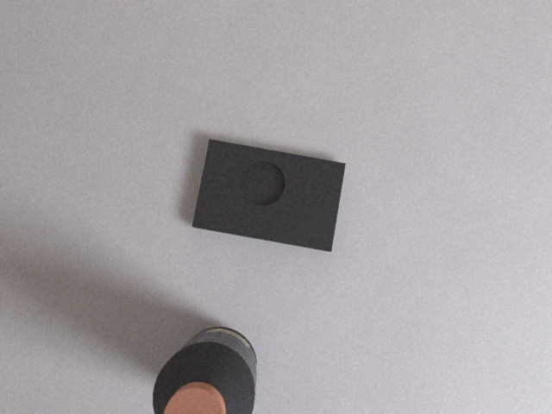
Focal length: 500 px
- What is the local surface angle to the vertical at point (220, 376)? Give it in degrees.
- 32°.
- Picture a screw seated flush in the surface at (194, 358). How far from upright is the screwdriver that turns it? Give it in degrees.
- 58°.
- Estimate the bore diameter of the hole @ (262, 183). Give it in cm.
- 3.6 centimeters.
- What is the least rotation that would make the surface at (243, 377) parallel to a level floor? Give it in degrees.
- 58°.
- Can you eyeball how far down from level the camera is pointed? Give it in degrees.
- 83°.
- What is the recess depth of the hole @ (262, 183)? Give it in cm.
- 0.4 centimeters.
